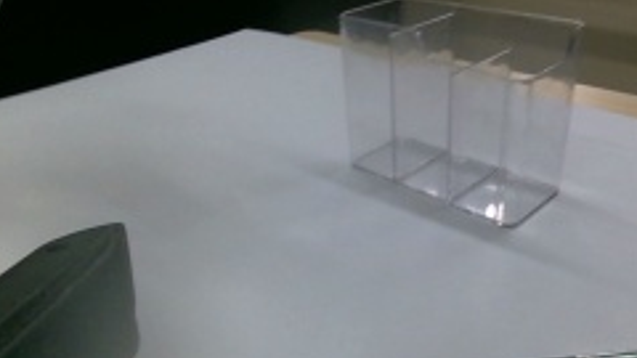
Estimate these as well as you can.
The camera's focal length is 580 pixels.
distance camera the organizer at 460,70
=> 29.3cm.
I'd like to know the width of the organizer at 460,70.
=> 13.3cm.
